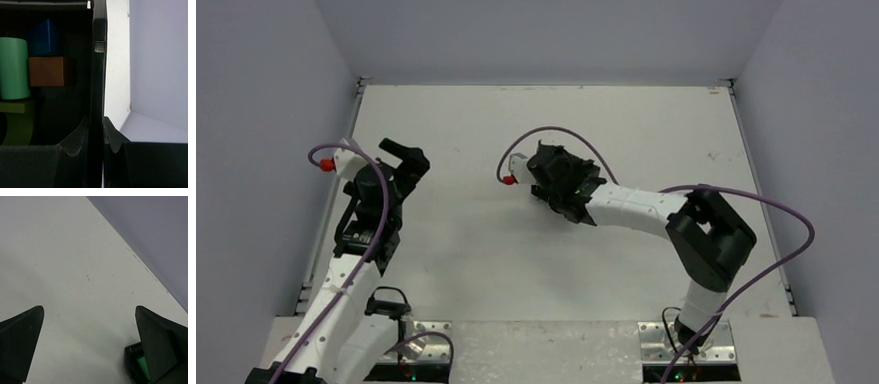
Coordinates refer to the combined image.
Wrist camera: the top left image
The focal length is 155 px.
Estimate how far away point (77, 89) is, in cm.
20.5
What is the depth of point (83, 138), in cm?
8.7
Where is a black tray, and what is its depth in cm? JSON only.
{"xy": [98, 70], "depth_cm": 10.4}
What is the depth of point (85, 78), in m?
0.203
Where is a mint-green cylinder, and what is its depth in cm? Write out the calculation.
Position in the image: (11, 68)
Opposite edges: (10, 37), (15, 99)
Size in pixels = sqrt((15 - 10)^2 + (99 - 37)^2) = 62 px
True size: about 6.7 cm
Distance = focal length * true size / size in pixels = 155 * 6.7 / 62 = 16.8 cm
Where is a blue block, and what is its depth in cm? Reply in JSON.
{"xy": [45, 37], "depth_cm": 17.1}
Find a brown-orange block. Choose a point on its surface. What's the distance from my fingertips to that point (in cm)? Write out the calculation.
Where the fingertips would meet: pixel (96, 115), depth: about 14.9 cm
Brown-orange block: pixel (49, 71), depth: about 17.4 cm
Forward = object depth - fingertip depth = 17.4 - 14.9 = 2.5 cm
Right of the fingertips: about -5.3 cm
Down from the fingertips: about -4.6 cm
Total distance = sqrt(forward^2 + right^2 + down^2) = sqrt(2.5^2 + (-5.3)^2 + (-4.6)^2) = 7.4 cm
